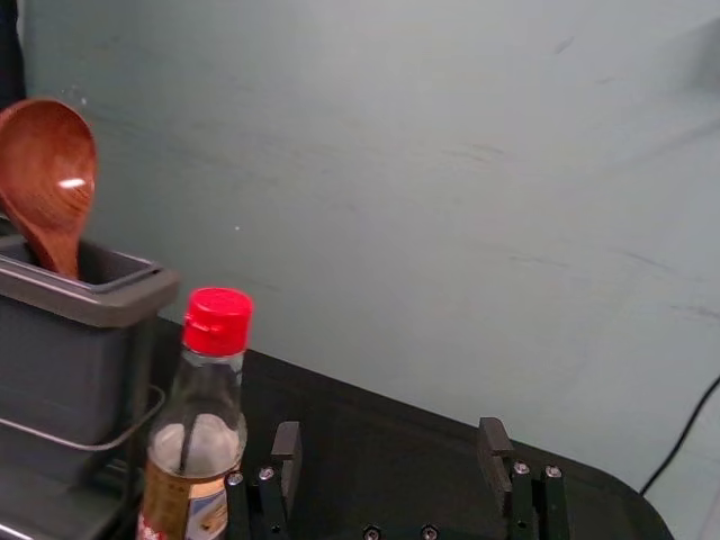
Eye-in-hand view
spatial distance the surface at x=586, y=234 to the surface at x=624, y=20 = 30 cm.
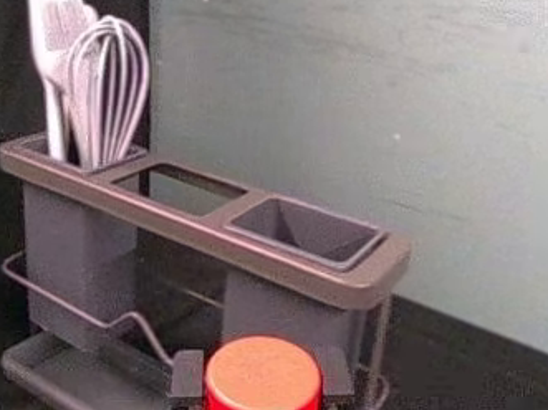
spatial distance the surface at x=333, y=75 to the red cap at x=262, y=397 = 76 cm.
